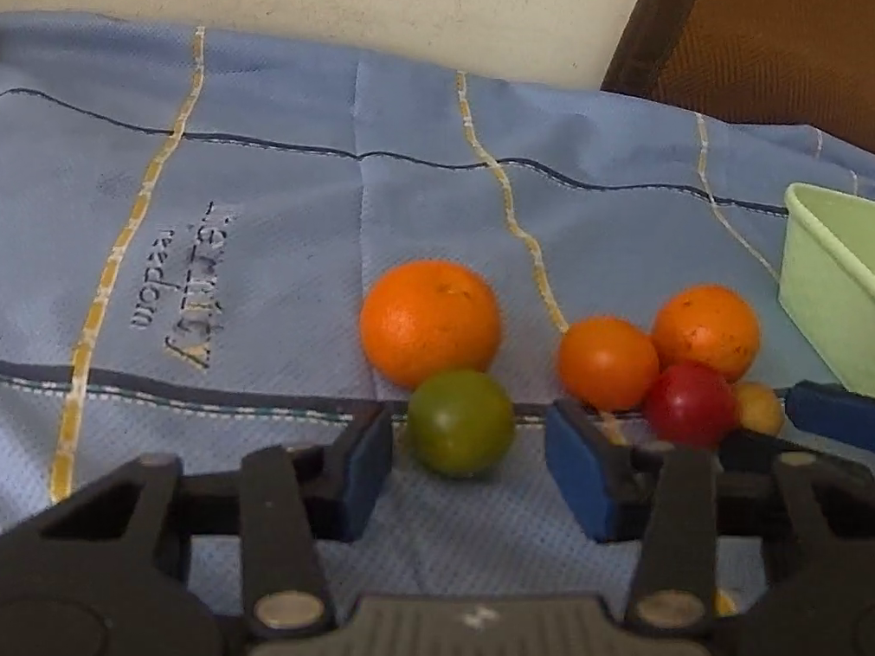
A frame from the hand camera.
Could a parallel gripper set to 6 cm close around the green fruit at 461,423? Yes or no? Yes.
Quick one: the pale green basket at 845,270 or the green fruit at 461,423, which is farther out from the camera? The pale green basket, by depth.
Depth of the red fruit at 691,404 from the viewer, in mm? 185 mm from the camera.
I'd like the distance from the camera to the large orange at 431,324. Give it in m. That's 0.170 m.
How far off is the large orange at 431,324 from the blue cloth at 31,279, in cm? Roughly 12.5 cm in a straight line.
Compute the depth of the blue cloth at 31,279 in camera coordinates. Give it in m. The blue cloth at 31,279 sits about 0.164 m away.
